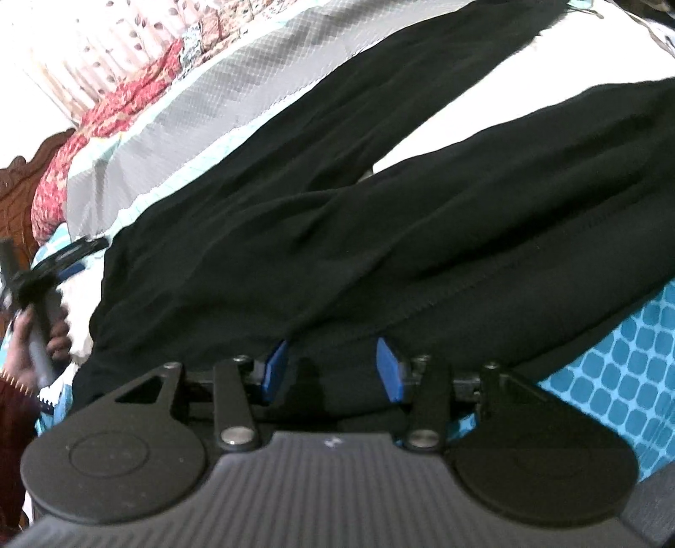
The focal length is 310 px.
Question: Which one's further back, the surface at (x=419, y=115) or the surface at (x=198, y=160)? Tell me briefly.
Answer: The surface at (x=198, y=160) is further away.

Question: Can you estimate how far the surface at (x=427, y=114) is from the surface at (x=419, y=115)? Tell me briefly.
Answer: Just about 0.6 cm.

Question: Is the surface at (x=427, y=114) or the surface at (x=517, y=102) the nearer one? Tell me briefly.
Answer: The surface at (x=517, y=102), by the look of it.

